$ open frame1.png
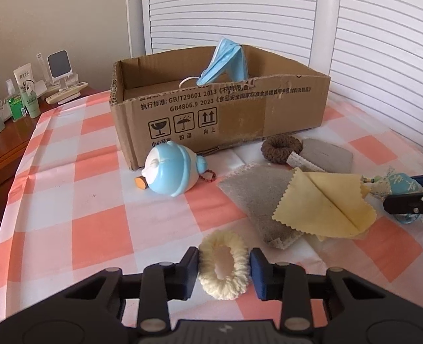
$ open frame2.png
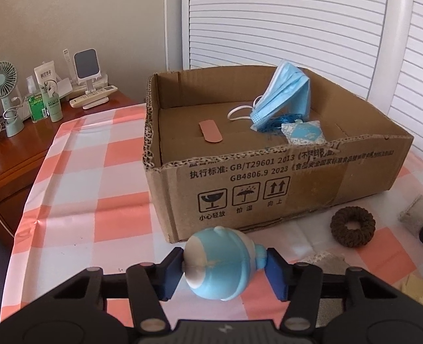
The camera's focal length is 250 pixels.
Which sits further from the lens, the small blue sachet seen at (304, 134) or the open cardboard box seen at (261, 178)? the small blue sachet
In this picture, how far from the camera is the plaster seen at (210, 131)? 29.8 cm
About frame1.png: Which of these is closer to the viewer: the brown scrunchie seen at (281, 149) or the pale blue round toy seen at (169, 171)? the pale blue round toy
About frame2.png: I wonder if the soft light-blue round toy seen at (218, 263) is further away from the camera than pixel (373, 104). no
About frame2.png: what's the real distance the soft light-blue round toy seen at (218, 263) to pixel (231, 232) 2.1 cm
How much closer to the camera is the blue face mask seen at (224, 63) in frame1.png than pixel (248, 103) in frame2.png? 5.3 cm
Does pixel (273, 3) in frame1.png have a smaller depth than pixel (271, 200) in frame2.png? no
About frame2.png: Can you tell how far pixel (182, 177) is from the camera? 14.9 cm
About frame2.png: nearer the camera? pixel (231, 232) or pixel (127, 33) pixel (231, 232)
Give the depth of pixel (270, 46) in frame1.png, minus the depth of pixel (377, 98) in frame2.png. 19.2 cm
